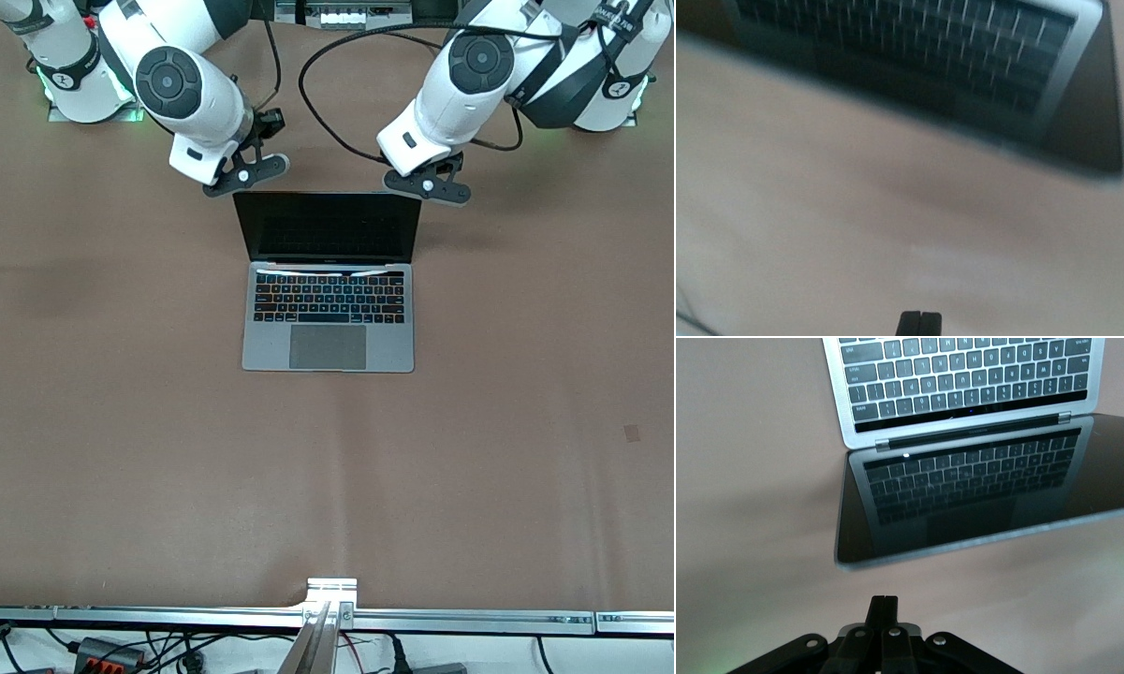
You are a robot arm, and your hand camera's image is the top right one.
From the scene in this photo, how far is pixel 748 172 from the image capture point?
437mm

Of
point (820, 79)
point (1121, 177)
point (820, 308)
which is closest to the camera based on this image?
point (1121, 177)

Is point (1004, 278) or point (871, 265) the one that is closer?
point (1004, 278)

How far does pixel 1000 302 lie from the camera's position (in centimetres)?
40.9

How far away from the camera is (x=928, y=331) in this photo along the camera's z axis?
0.460 feet

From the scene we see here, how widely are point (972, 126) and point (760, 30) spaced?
0.091m

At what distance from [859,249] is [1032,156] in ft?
1.142

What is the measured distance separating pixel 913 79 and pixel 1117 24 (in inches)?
7.61

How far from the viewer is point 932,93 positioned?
133mm

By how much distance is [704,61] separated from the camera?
38.9cm

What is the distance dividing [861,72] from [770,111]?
0.271m

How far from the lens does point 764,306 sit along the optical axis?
1.786ft

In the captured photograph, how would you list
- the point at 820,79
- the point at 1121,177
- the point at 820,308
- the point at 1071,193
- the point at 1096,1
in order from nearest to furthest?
the point at 1121,177 → the point at 820,79 → the point at 1096,1 → the point at 1071,193 → the point at 820,308

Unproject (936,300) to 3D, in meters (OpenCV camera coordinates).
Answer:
(0.039, 0.141, 0.437)

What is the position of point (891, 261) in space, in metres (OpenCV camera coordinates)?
(-0.008, 0.096, 0.431)

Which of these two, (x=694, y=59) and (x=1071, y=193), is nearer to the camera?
(x=1071, y=193)

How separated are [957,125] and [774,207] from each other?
365 mm

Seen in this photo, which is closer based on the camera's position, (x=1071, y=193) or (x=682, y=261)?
(x=1071, y=193)

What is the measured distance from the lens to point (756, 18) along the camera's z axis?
0.168m

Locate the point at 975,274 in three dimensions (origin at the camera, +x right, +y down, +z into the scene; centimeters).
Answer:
(7.4, 10.5, 40.1)

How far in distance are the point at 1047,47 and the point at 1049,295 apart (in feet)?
0.926

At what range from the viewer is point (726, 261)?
523mm

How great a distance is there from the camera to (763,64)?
0.142 meters
